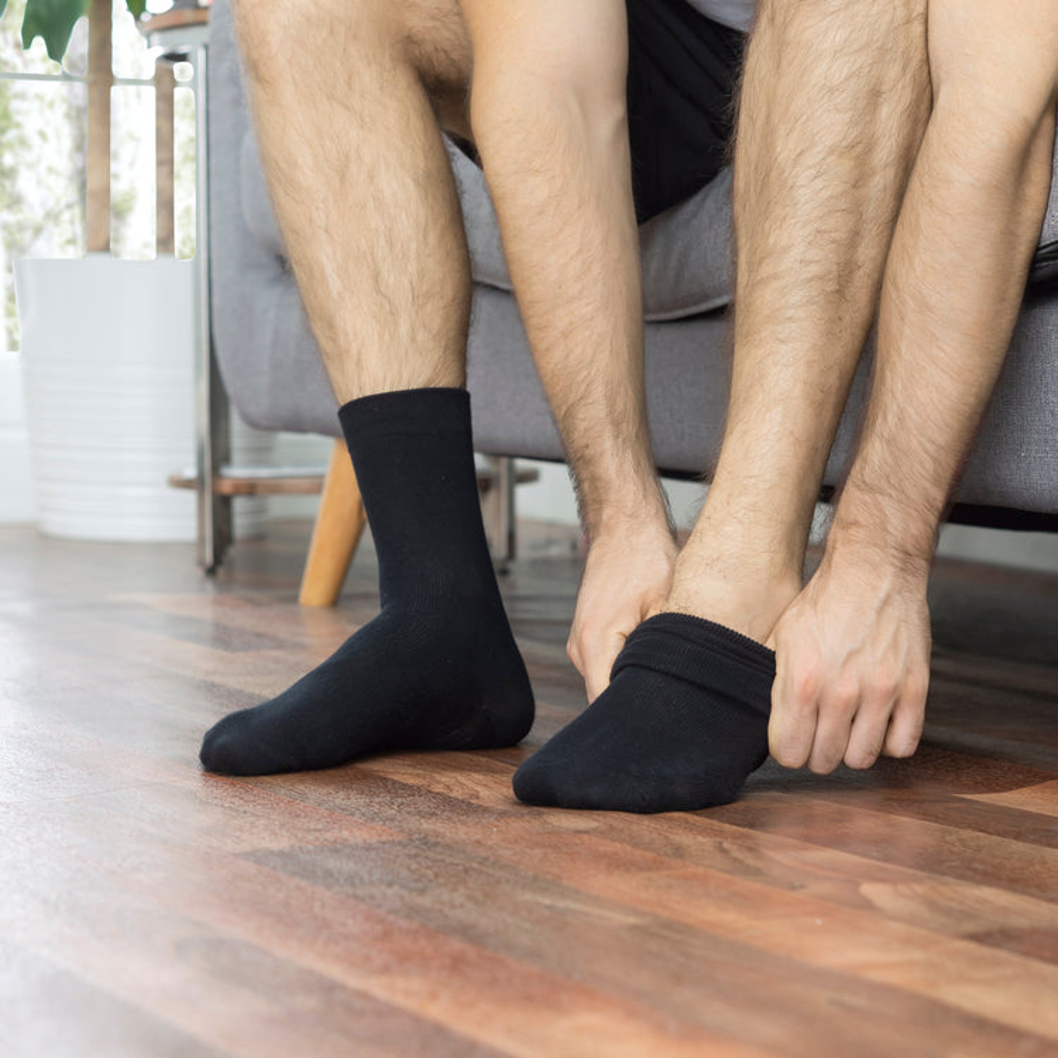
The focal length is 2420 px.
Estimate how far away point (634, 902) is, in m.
1.298
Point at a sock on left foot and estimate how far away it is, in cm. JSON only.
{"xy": [663, 724], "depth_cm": 147.5}
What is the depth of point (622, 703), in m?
1.486
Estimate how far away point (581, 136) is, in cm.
165.1
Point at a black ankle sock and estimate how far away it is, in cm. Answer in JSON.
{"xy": [418, 621], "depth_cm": 161.0}
